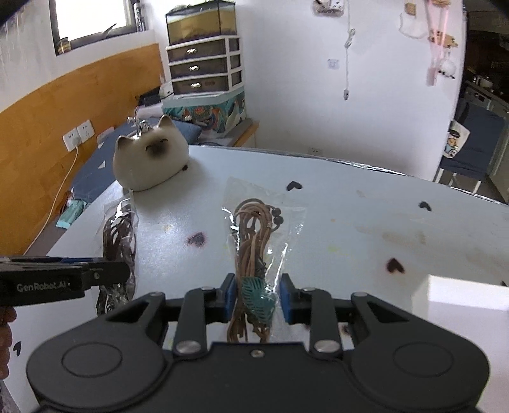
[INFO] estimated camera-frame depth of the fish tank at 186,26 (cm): 82.6
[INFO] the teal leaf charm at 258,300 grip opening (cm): 1.6
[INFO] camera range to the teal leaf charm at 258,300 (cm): 12.8
